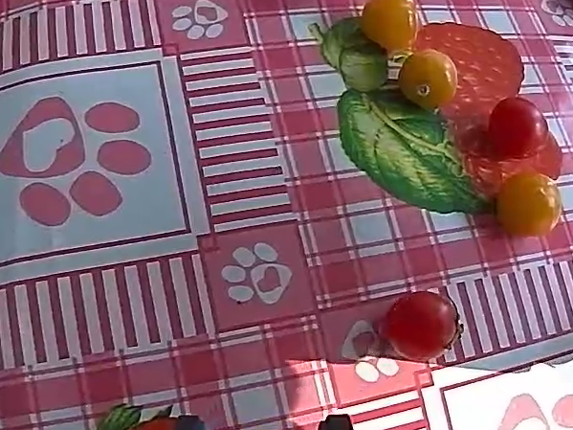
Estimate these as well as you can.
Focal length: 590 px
camera fixed. does the dark red tomato at <420, 324> move left or right to get centred horizontally? left
Is the dark red tomato at <420, 324> too wide for a parallel gripper with a 0.9 centimeters stroke? yep
